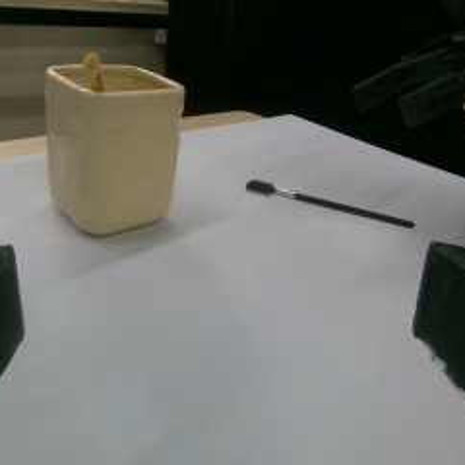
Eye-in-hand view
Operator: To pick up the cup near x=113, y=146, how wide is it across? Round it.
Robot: Best guess: 10 centimetres.
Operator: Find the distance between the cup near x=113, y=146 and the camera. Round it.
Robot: It's roughly 28 centimetres from the lens.
